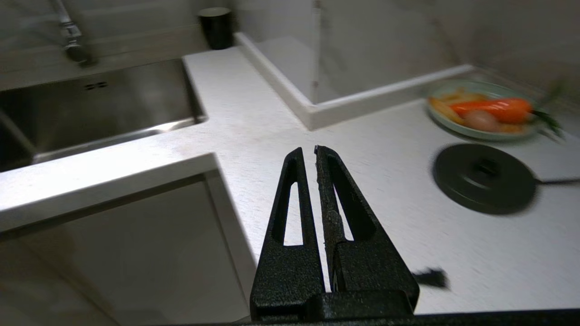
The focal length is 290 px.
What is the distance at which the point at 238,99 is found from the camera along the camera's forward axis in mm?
645

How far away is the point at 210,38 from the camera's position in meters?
0.84

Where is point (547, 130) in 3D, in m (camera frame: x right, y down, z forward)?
(0.454, -0.061, 0.513)

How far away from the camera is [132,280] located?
663mm

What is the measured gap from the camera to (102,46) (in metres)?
0.84

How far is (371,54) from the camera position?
520mm

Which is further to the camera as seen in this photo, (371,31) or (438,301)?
(371,31)

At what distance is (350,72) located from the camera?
0.52 m

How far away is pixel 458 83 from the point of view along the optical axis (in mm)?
616

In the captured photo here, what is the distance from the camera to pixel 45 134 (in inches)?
32.69

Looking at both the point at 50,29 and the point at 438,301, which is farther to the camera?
the point at 50,29

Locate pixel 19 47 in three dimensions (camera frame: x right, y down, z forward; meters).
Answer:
(-0.723, -0.313, 0.775)

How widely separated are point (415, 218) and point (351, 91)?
0.888 feet

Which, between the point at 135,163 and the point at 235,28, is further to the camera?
the point at 235,28

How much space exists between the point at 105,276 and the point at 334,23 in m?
0.68

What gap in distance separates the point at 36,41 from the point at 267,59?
64.1cm

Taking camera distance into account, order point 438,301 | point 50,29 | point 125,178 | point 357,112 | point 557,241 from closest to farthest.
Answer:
point 438,301, point 557,241, point 125,178, point 357,112, point 50,29

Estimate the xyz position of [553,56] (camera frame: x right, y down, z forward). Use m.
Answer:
(0.465, -0.192, 0.511)

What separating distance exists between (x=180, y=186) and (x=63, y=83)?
1.737ft

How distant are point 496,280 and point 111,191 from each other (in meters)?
0.56

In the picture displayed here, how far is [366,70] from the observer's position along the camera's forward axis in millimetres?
538

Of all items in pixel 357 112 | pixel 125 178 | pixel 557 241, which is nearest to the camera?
pixel 557 241

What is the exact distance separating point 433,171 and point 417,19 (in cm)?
27.9
